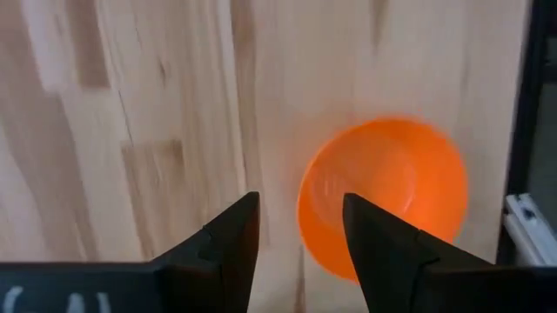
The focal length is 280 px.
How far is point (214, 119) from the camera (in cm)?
21.2
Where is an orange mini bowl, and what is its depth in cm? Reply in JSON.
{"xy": [392, 161], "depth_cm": 23.0}
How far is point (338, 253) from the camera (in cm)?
21.1
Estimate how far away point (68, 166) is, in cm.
20.7
